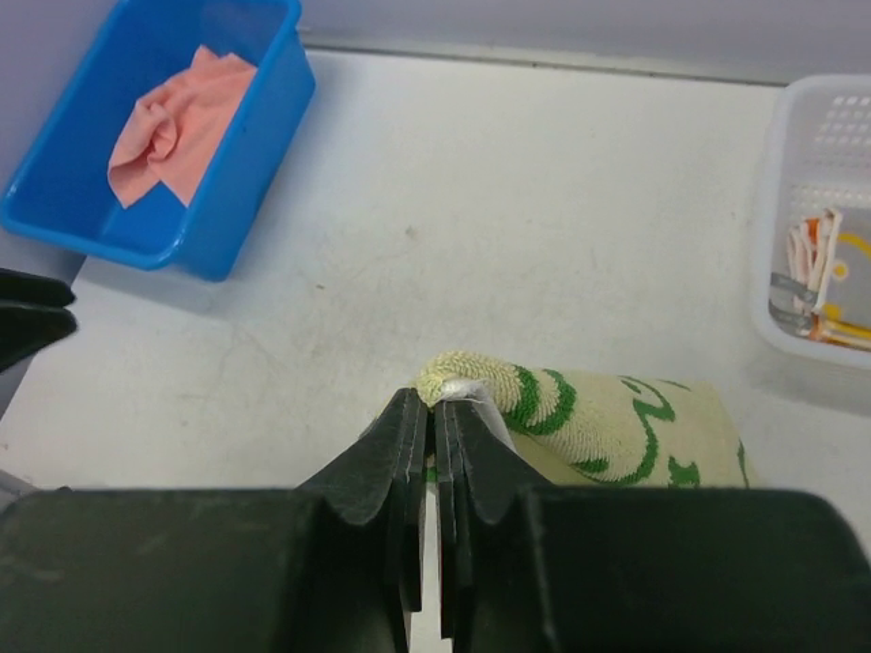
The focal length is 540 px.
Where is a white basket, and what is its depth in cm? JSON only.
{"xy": [818, 148], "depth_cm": 50.9}
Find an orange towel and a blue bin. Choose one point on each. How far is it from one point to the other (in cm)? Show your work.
Orange towel: at (170, 136), depth ≈ 77.2 cm
Blue bin: at (59, 203), depth ≈ 72.8 cm
Gap in the image plane ≈ 17.0 cm
Depth gap = 77.2 - 72.8 = 4.4 cm
Distance = sqrt(gap in the image plane^2 + depth gap^2) = sqrt(17.0^2 + 4.4^2) = 17.6 cm
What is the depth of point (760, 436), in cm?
48.3
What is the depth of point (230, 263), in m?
0.69
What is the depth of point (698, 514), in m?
0.03
